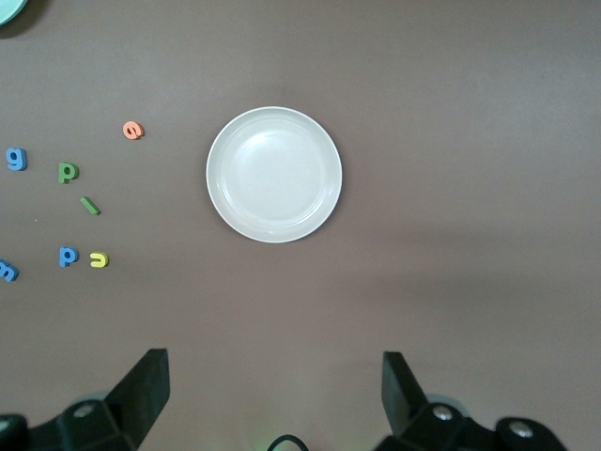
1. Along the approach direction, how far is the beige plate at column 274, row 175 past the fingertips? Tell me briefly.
401 millimetres ahead.
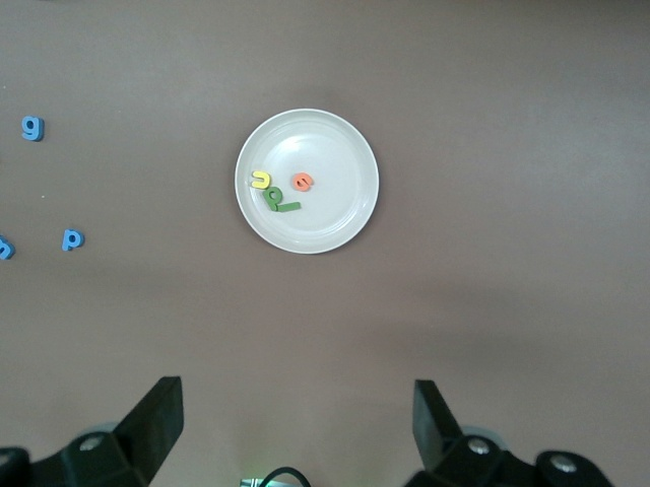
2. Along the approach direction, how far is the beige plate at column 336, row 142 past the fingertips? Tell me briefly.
404 millimetres ahead.
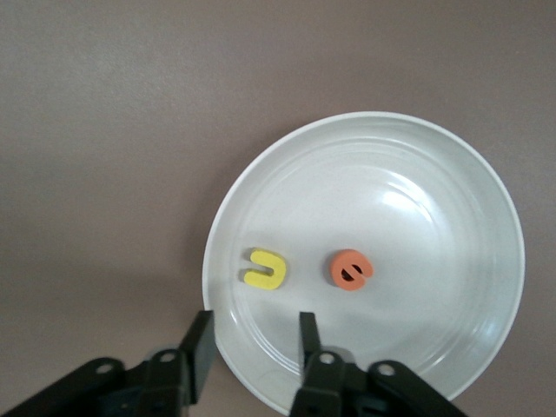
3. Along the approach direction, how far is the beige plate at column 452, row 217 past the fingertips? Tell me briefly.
59 millimetres ahead.
